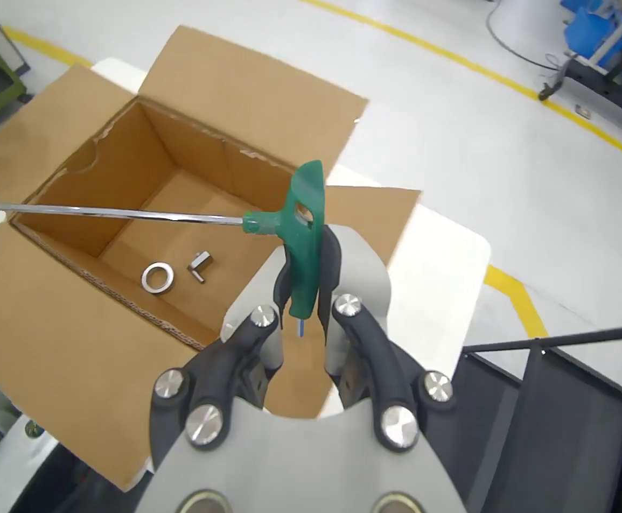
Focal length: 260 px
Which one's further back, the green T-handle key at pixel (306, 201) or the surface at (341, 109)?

surface at (341, 109)

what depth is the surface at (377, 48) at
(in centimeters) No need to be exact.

164

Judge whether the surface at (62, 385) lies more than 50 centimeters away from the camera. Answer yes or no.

No

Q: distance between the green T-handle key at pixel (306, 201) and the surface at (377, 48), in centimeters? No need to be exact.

212

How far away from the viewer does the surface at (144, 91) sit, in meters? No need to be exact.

0.33

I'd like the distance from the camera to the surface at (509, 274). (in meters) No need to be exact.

1.13

